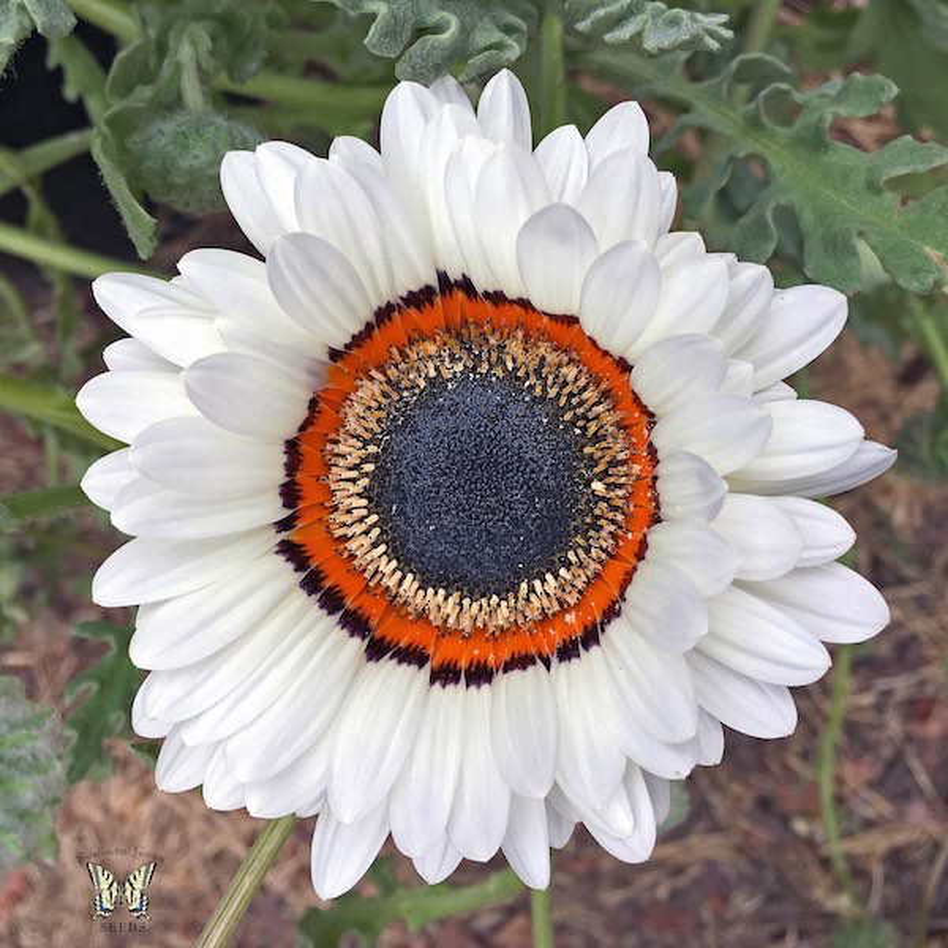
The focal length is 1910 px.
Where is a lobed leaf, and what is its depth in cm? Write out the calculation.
Position in the image: (100, 702)
Endpoints: (87, 778), (114, 626)
Size in pixels = sqrt((114 - 87)**2 + (778 - 626)**2) = 154 px
Physical size ~ 1.7 cm
Depth = focal length * physical size / size in pixels = 1910 * 1.7 / 154 = 21.1 cm
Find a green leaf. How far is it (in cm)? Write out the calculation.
Position in the image: (400, 909)
Endpoints: (299, 931), (522, 884)
Size in pixels = sqrt((522 - 299)**2 + (931 - 884)**2) = 228 px
Physical size ~ 2.8 cm
Depth = focal length * physical size / size in pixels = 1910 * 2.8 / 228 = 23.5 cm
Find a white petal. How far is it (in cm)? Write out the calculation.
Position in the image: (173, 566)
Endpoints: (92, 586), (275, 541)
Size in pixels = sqrt((275 - 92)**2 + (586 - 541)**2) = 188 px
Physical size ~ 1.8 cm
Depth = focal length * physical size / size in pixels = 1910 * 1.8 / 188 = 18.3 cm
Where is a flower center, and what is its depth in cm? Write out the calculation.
Position in the image: (471, 485)
Endpoints: (417, 662), (525, 305)
Size in pixels = sqrt((525 - 417)**2 + (662 - 305)**2) = 373 px
Physical size ~ 3.7 cm
Depth = focal length * physical size / size in pixels = 1910 * 3.7 / 373 = 18.9 cm
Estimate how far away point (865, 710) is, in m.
0.31
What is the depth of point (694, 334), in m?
0.16
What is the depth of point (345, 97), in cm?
23.5
